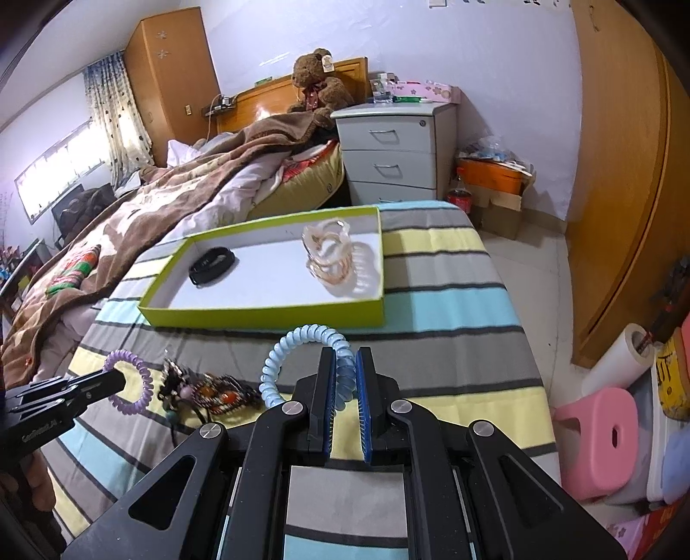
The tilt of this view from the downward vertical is 48 degrees.
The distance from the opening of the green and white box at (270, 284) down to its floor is 0.031 meters.
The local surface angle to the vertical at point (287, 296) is 89 degrees.
